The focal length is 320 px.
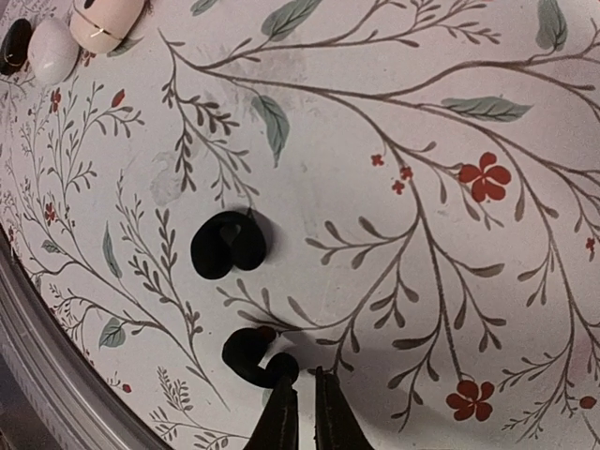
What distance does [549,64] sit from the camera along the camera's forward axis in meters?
0.072

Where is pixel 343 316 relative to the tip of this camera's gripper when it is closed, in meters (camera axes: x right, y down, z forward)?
(0.012, -0.022, 0.007)

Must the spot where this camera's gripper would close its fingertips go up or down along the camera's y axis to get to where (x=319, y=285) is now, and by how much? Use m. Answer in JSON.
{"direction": "up", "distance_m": 0.032}

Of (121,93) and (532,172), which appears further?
(121,93)

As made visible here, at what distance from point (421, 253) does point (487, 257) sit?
2.1 centimetres

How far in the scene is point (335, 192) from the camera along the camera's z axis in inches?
3.94

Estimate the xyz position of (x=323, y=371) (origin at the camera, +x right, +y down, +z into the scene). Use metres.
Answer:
(0.008, 0.050, 0.100)

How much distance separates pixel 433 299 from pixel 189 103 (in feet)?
0.379

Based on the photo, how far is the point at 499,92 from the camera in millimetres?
80

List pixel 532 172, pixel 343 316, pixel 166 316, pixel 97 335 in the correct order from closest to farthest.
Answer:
1. pixel 532 172
2. pixel 343 316
3. pixel 166 316
4. pixel 97 335

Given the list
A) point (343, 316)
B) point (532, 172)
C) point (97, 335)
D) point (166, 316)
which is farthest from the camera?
point (97, 335)

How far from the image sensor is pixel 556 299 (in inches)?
3.00

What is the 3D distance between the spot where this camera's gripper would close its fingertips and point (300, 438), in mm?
37

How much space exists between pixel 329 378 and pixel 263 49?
11.4 cm

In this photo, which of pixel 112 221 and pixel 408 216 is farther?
pixel 112 221

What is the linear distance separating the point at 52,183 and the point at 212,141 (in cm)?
13.4

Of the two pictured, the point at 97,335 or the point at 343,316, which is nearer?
the point at 343,316

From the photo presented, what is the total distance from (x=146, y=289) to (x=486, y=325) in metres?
0.136

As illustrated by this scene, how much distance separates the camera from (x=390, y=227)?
95mm

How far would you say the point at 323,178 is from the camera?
0.332 ft

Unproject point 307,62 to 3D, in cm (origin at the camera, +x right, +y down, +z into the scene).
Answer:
(0.2, -5.5, 10.1)

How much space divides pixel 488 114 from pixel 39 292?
0.920 feet

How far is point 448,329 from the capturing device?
8.9 centimetres

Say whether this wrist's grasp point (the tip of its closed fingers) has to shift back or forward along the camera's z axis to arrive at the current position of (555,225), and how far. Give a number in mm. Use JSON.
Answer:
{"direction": "back", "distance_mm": 17}

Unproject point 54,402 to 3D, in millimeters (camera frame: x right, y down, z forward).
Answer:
(-213, 155, 188)

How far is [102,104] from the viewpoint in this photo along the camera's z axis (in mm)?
141

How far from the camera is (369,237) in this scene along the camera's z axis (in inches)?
3.81
